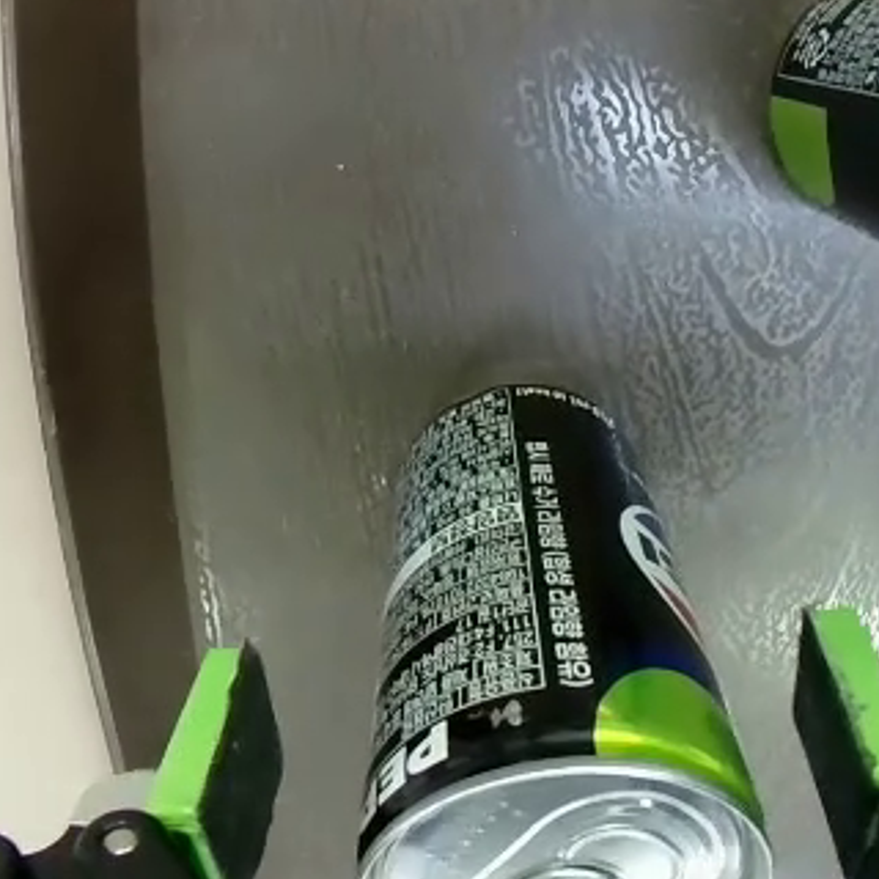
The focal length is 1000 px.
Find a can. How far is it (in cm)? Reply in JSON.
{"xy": [561, 814], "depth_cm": 10.4}
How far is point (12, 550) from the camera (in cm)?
22.4
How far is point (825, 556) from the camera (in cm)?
23.4
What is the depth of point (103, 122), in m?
0.18
